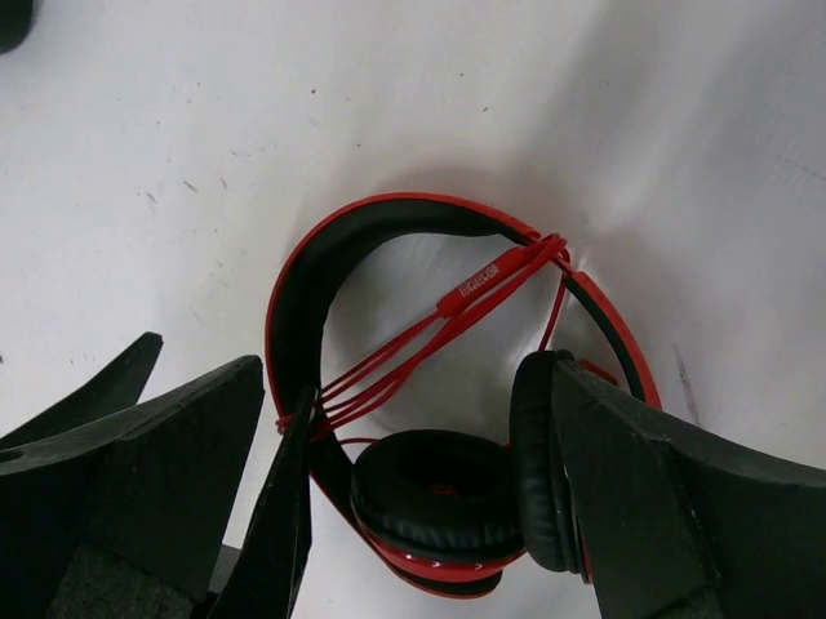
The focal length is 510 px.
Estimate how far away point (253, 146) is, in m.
0.29
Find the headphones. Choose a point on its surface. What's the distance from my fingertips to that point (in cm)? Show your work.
Where the fingertips would meet: pixel (404, 371), depth ≈ 14.9 cm
Headphones: pixel (448, 506), depth ≈ 20.5 cm
Ahead = object depth − fingertip depth = 20.5 − 14.9 = 5.6 cm
Right of the fingertips ≈ 1.6 cm
Down from the fingertips ≈ 6.2 cm
Total distance = √(ahead² + right² + down²) = √(5.6² + 1.6² + 6.2²) = 8.5 cm
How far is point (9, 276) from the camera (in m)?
0.42
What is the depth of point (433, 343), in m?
0.25
